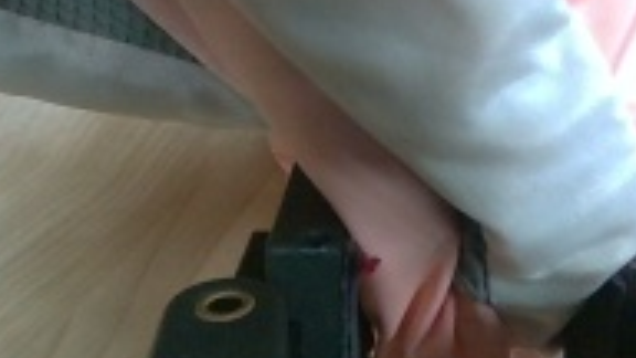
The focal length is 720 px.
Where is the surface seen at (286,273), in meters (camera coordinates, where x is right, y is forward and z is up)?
(-0.003, 0.080, -0.010)

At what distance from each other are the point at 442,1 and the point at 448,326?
0.044m

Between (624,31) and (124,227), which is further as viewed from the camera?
(124,227)

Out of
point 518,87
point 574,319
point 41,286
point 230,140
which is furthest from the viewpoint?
point 230,140

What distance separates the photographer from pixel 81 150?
0.604 feet

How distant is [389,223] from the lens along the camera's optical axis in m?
0.079

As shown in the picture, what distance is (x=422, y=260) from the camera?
8.0cm

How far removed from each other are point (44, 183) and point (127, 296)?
0.110 feet

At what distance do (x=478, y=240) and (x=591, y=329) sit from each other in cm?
1.7

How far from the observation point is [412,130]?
6.3cm

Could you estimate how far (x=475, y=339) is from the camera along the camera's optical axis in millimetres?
84

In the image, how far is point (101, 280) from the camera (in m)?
0.177

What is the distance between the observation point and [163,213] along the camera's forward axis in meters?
0.186

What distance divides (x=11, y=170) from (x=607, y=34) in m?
0.153

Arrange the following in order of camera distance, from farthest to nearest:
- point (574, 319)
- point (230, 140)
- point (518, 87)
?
point (230, 140) → point (574, 319) → point (518, 87)

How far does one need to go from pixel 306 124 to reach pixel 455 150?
0.062 feet

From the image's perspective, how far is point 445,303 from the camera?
3.27 inches

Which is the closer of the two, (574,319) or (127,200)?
(574,319)

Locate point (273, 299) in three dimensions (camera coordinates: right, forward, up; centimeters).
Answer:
(-0.4, 7.5, -1.2)

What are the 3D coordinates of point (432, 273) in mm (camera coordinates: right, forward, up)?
(13, 81, -11)

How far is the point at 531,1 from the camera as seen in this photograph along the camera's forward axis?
0.180 ft

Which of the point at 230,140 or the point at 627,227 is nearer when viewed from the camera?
the point at 627,227
